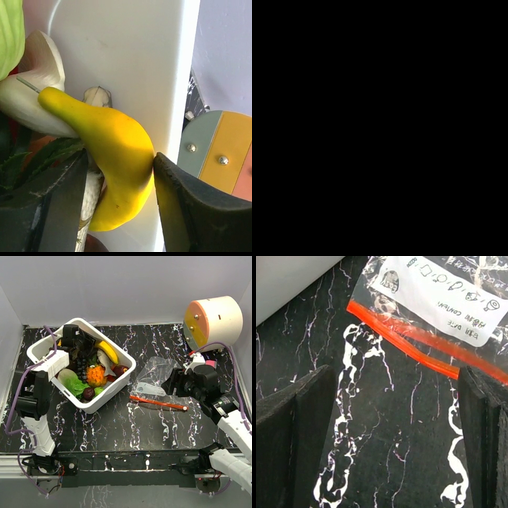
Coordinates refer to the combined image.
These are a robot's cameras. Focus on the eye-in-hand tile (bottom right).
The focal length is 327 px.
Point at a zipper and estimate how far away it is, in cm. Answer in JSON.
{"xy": [420, 356], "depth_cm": 30.1}
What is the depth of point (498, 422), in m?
0.083
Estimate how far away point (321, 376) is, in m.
0.130
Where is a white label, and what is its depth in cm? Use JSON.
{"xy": [441, 295], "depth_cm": 28.5}
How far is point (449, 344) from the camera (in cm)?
32.2
